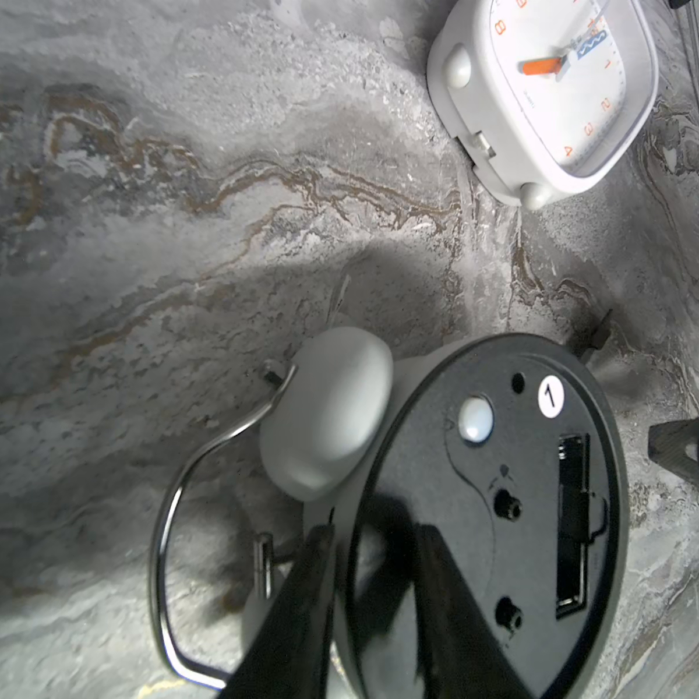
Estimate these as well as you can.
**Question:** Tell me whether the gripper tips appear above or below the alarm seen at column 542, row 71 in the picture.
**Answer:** Below.

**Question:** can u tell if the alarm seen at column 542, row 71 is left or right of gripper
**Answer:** Right.

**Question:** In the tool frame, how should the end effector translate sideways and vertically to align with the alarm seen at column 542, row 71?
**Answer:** 6.7 cm right; 10.4 cm up.

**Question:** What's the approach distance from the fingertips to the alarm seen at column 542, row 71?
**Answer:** ~12.1 cm.

